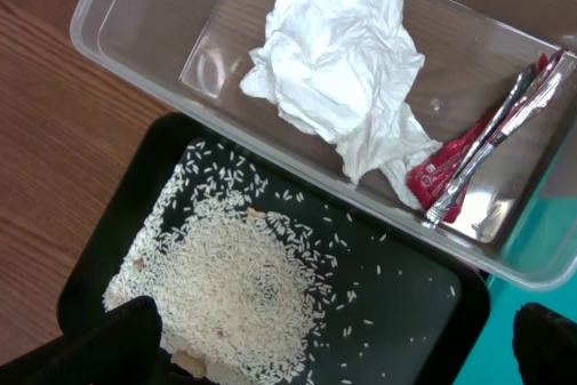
Measured in the wrist cam image, the white paper tissue at pixel (339, 61)'s vertical distance from the end effector's aim line is 3.6 cm up.
The z-distance from the camera to the black tray at pixel (405, 301) is 27.9 cm.
The side-to-side move that centers the gripper on the black tray at pixel (405, 301) is 5.0 cm right.
The gripper's remaining advance to be level with the white paper tissue at pixel (339, 61) is 20.9 cm.
